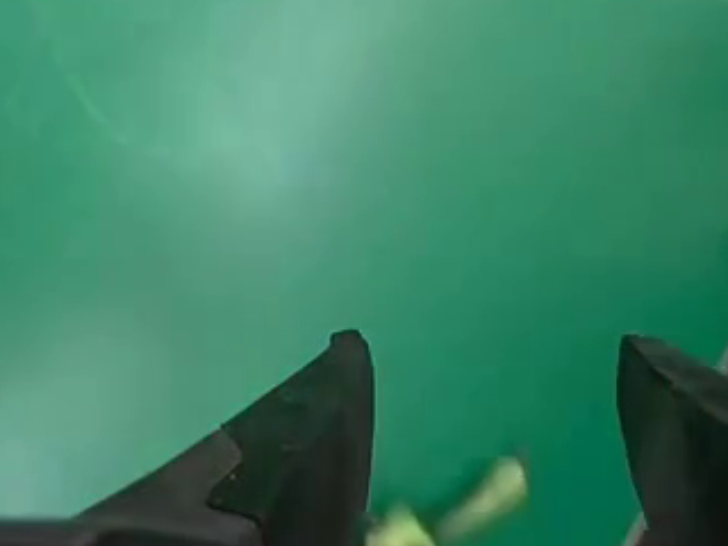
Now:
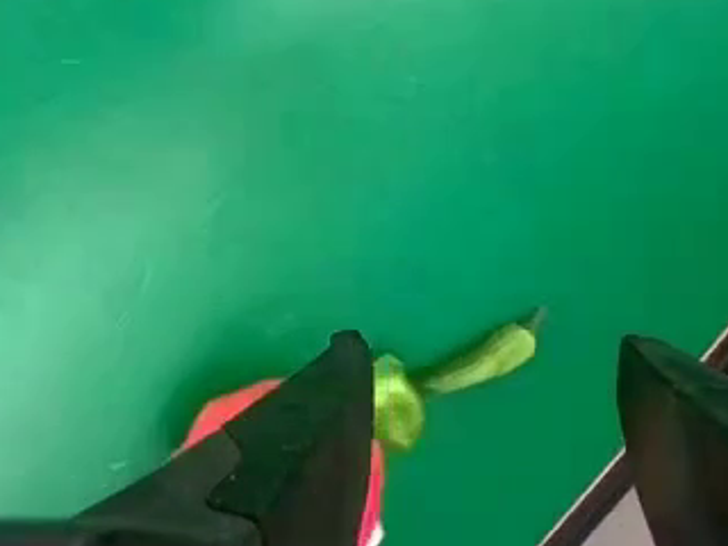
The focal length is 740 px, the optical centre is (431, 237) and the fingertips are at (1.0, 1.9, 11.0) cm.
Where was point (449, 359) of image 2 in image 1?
[452, 500]
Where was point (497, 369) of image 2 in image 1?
[498, 506]
